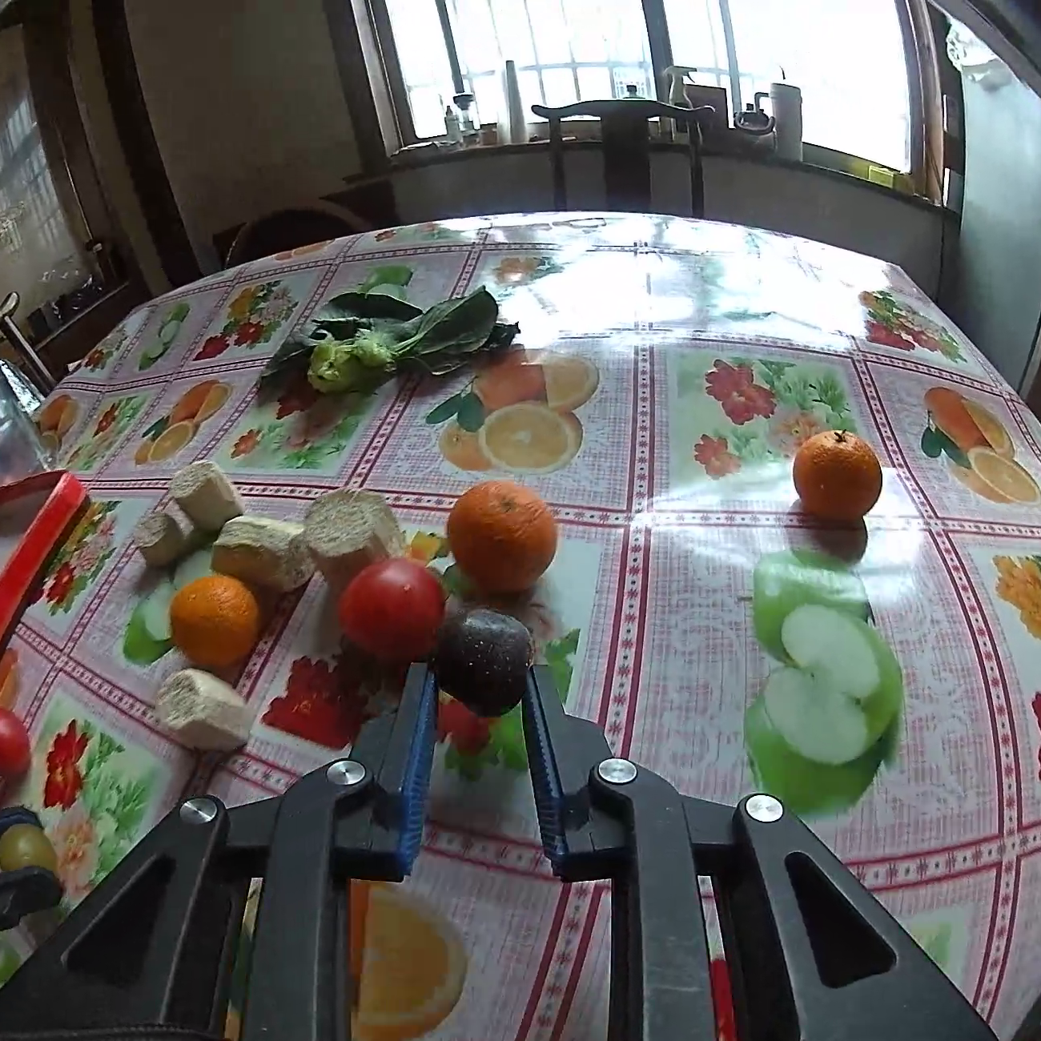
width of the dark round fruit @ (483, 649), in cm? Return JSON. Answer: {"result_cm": 2.3}
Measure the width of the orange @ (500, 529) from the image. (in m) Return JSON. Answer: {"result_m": 0.036}
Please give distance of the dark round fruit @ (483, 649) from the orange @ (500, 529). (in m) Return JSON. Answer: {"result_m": 0.046}
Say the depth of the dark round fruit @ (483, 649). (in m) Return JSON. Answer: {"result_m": 0.115}
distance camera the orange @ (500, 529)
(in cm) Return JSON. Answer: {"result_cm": 15.0}
